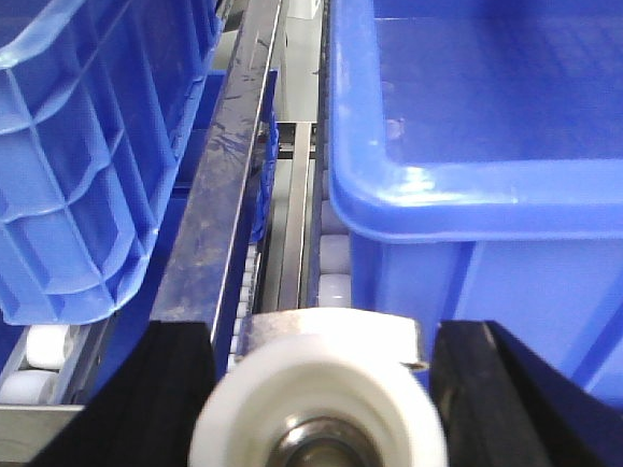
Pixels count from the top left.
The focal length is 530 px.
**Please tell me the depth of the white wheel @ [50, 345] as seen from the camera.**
About 33.5 cm

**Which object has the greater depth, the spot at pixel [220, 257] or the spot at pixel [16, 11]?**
The spot at pixel [16, 11]

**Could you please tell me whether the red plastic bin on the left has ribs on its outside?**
The ribbed plastic bin on the left is blue, not red.

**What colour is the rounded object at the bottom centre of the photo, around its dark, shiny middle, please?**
White

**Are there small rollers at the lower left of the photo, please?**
Yes, there are.

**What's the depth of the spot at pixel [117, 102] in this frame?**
About 30.1 cm

